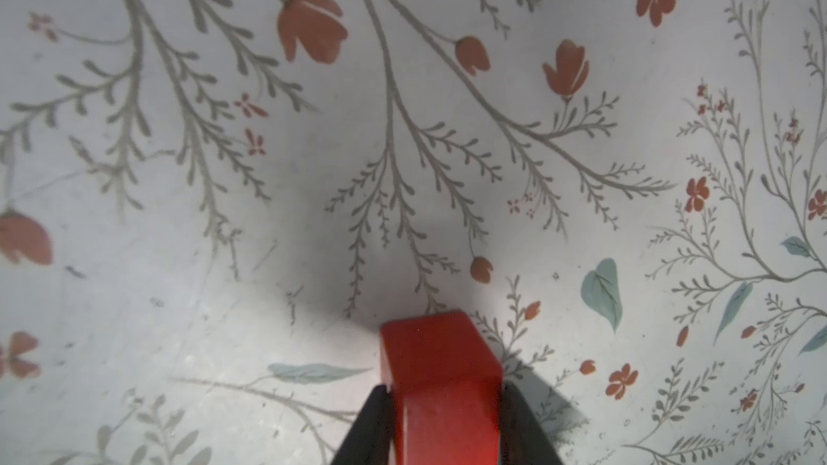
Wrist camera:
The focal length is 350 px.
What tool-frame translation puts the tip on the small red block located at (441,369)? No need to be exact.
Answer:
1 mm to the left, 12 mm up and 0 mm back to reach the small red block.
